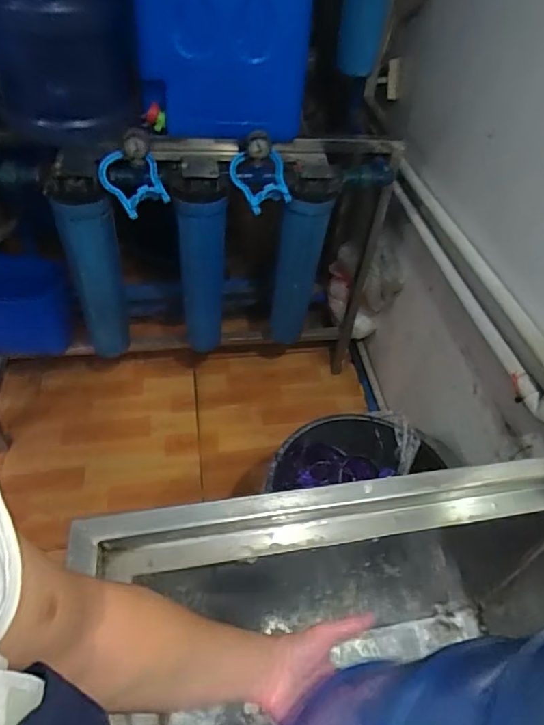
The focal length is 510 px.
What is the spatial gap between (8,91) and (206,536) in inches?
32.52

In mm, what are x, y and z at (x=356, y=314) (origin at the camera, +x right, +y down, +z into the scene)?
(270, -155, 1618)

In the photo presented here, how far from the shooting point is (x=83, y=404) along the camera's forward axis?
166.4 cm

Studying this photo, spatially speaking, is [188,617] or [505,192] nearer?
[188,617]

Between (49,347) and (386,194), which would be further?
(49,347)

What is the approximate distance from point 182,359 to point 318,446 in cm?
84.8

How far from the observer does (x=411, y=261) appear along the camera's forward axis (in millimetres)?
1349

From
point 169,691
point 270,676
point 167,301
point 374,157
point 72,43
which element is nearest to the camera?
point 169,691

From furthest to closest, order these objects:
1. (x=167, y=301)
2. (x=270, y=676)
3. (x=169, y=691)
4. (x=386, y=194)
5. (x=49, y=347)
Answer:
1. (x=167, y=301)
2. (x=49, y=347)
3. (x=386, y=194)
4. (x=270, y=676)
5. (x=169, y=691)

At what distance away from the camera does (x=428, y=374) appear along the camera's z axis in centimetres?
133.1

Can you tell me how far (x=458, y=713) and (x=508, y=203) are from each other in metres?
0.909

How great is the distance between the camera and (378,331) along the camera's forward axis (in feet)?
5.289

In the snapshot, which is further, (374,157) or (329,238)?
(329,238)

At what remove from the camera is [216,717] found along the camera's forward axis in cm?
76.8

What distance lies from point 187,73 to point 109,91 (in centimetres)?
16.2

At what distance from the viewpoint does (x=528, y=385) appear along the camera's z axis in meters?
0.903

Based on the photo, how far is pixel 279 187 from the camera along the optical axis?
104.7 centimetres

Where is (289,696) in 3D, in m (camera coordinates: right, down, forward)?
(0.018, 0.319, 0.515)

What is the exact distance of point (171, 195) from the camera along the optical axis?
1.040 m

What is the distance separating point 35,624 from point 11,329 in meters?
1.259

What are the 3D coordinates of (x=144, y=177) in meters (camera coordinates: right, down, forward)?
(-0.255, -0.373, 1.016)

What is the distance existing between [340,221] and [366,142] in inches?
14.78

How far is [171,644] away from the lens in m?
0.437
